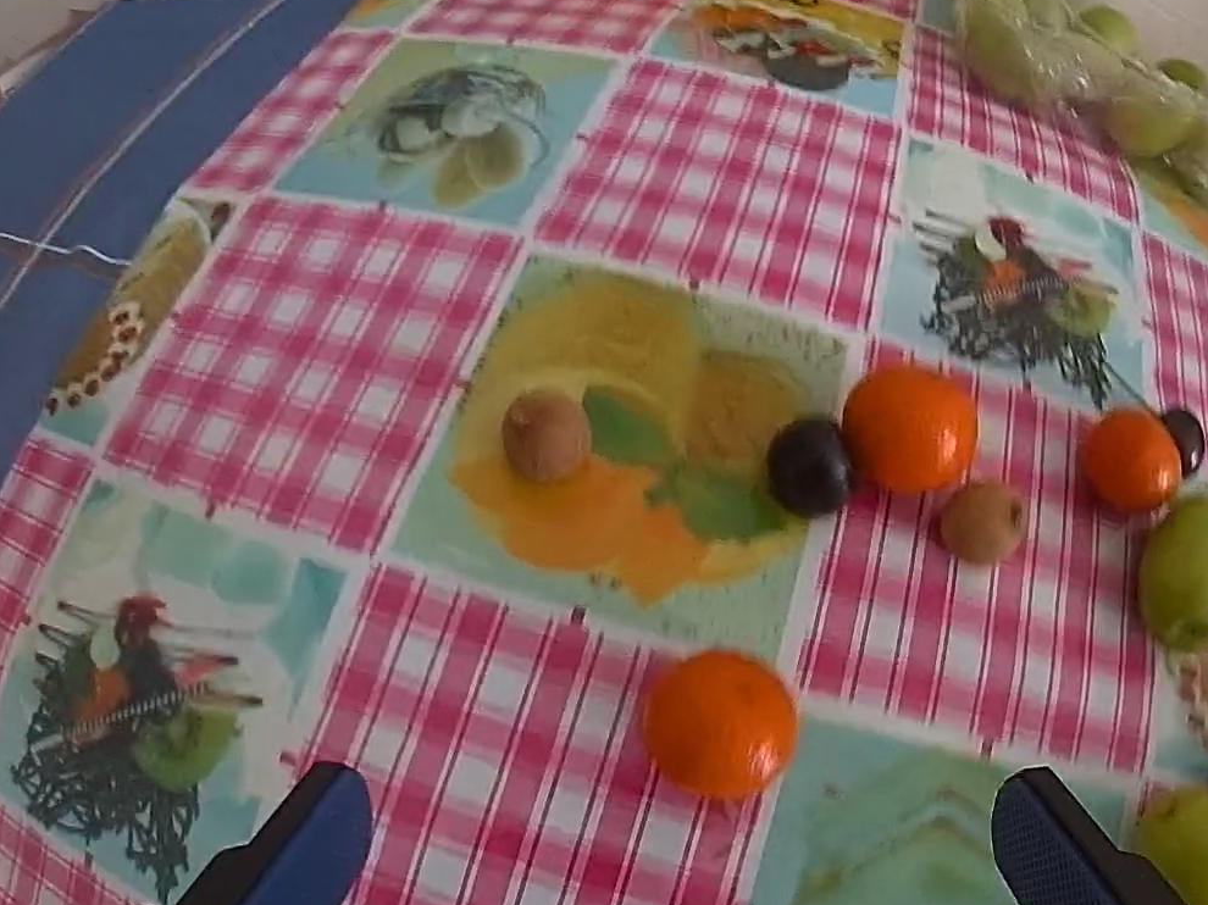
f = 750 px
What's the grasp width for the smaller orange near (720, 715)?
A. 3.5 centimetres
B. 30.6 centimetres
C. 7.3 centimetres
D. 14.9 centimetres
Answer: A.
How long would a straight line from the smaller orange near (720, 715) to the green mango-like fruit near (1187, 572) be?
A. 4.8 centimetres
B. 8.4 centimetres
C. 14.8 centimetres
Answer: C.
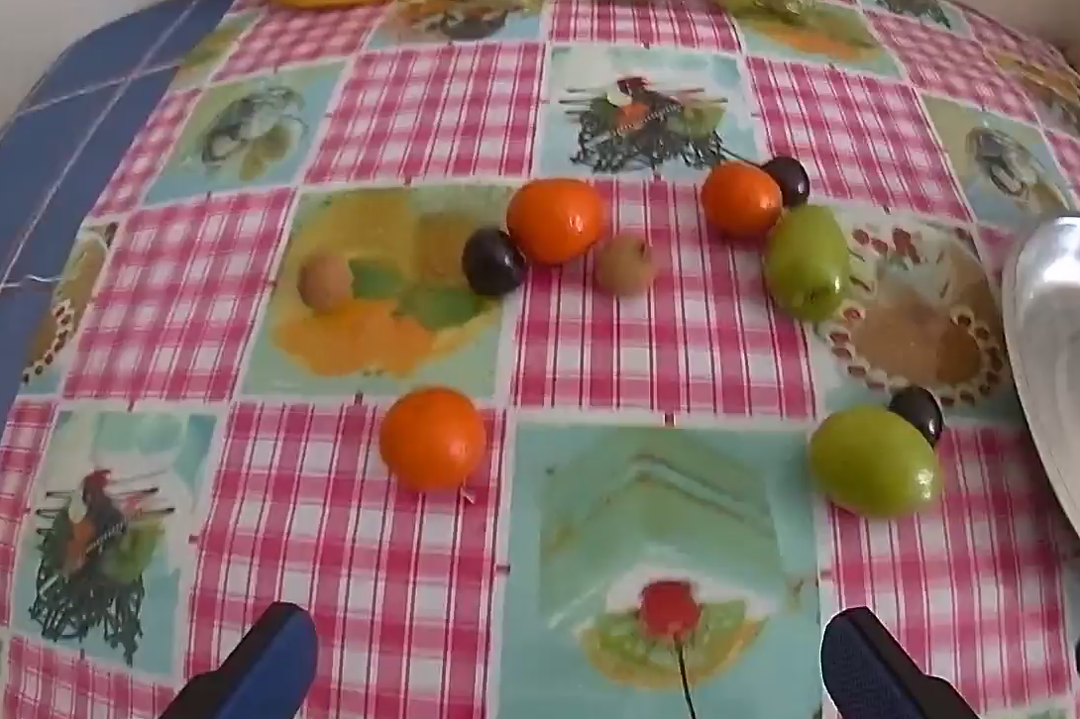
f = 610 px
What's the grasp width for the brown kiwi-like fruit near (628, 265)?
A. 2.4 centimetres
B. 4.6 centimetres
Answer: A.
How long would a straight line from the smaller orange near (743, 203) to the brown kiwi-like fruit near (628, 265) be?
A. 5.9 centimetres
B. 3.7 centimetres
Answer: A.
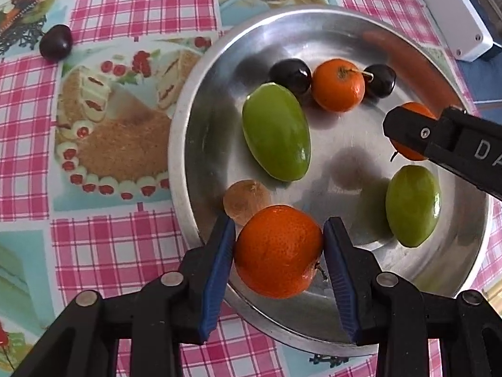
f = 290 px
What's the grasp width for the mandarin near (280, 246)?
A. 15.2 centimetres
B. 7.0 centimetres
C. 3.2 centimetres
Answer: C.
How long would a straight line from the small brown fruit near (245, 197) to the bowl near (351, 169) be?
A. 8.0 centimetres
B. 15.1 centimetres
Answer: A.
